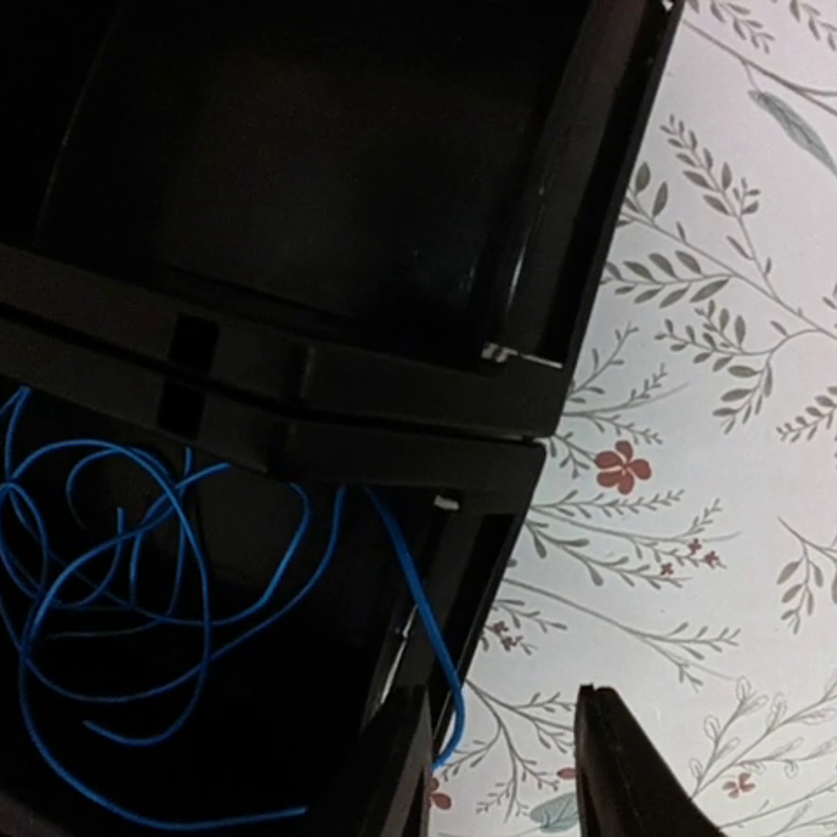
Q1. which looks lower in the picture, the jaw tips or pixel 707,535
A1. The jaw tips

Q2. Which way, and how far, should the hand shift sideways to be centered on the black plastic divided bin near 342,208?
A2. Left 0.04 m

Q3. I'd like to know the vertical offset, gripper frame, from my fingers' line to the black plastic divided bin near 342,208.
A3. Up 0.07 m

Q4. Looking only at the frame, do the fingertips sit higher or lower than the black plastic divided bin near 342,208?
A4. Lower

